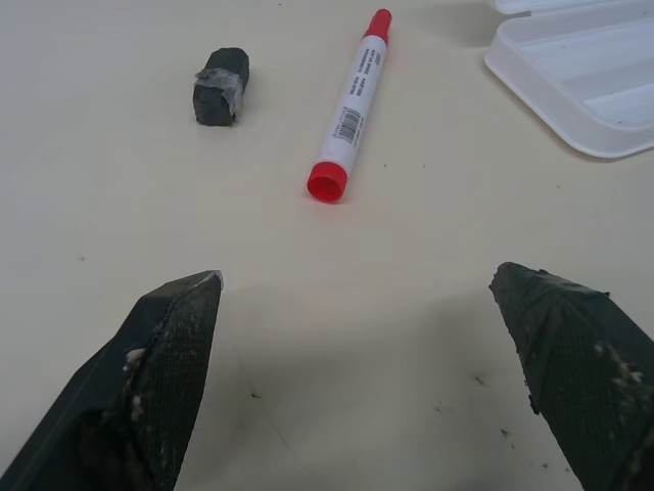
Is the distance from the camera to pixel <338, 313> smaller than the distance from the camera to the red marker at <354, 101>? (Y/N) Y.
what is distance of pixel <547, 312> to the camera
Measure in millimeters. 79 millimeters, roughly.
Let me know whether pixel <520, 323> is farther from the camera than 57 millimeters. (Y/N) Y.
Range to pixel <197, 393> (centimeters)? 8.5 centimeters.
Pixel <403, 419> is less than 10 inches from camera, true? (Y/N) Y.
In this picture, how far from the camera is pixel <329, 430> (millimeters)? About 109 millimeters.
